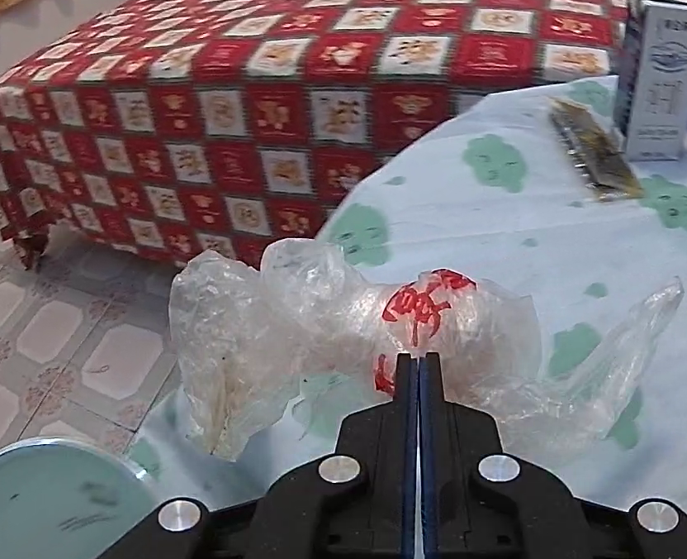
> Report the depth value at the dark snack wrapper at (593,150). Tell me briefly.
Roughly 33.1cm from the viewpoint.
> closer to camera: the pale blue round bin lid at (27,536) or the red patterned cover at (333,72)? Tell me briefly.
Pretty sure it's the pale blue round bin lid.
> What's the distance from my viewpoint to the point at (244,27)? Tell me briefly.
Around 73.0cm.
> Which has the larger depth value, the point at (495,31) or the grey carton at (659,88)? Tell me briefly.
That would be the point at (495,31).
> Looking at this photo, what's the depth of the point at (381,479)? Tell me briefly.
Maybe 8.3cm.
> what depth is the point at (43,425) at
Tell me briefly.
I'd say 98.8cm.
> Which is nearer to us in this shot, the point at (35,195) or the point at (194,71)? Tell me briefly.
The nearer one is the point at (194,71).
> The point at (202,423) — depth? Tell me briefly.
I'd say 14.6cm.
